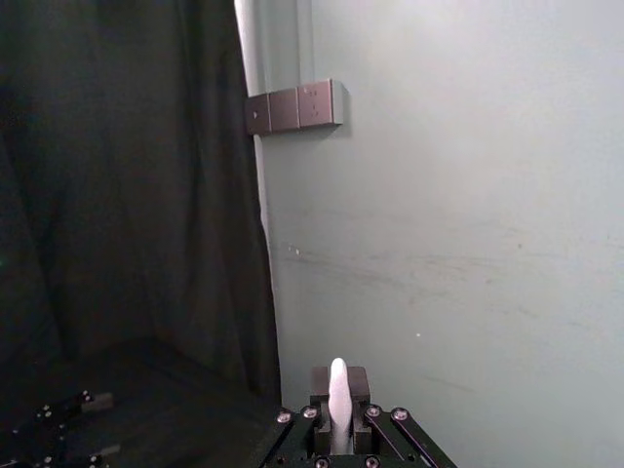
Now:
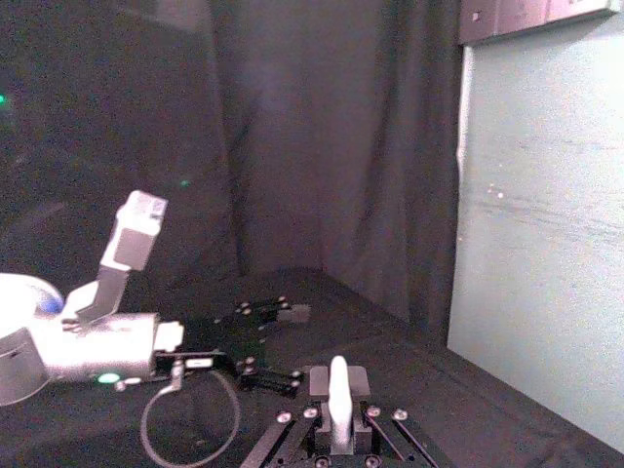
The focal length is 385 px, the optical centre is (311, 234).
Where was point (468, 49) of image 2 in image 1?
[256, 137]
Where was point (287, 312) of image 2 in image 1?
[90, 404]
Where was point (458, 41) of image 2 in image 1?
[247, 131]
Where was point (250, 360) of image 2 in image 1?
[48, 459]
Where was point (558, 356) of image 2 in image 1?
hidden
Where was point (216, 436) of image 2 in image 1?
out of view
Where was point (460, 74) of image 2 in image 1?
[254, 156]
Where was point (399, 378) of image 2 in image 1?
[208, 432]
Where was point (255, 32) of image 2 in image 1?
[55, 132]
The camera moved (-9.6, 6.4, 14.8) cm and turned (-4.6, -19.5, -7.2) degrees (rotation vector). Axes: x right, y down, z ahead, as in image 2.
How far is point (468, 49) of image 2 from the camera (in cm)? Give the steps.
Same point in image 1: (256, 137)
Lens distortion: small
Without the rotation = (256, 137) rotated by (4.6, 19.5, 7.2) degrees = (404, 103)
Disparity in x = 404 - 468 = -64 px
Pixels from centre = 404 - 311 = 93 px
Depth = (focal length × move right - pixels from centre × move ahead) / disparity = (385 × (-9.6) - 93 × 14.8) / (-64) = (-3696 - 1376.4) / (-64) = -5072.4 / (-64) = 79.3 cm
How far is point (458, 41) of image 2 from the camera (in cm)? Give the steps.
Same point in image 1: (247, 131)
Lens distortion: small
Without the rotation = (247, 131) rotated by (4.6, 19.5, 7.2) degrees = (395, 97)
Disparity in x = 395 - 458 = -63 px
Pixels from centre = 395 - 311 = 84 px
Depth = (focal length × move right - pixels from centre × move ahead) / disparity = (385 × (-9.6) - 84 × 14.8) / (-63) = (-3696 - 1243.2) / (-63) = -4939.2 / (-63) = 78.4 cm
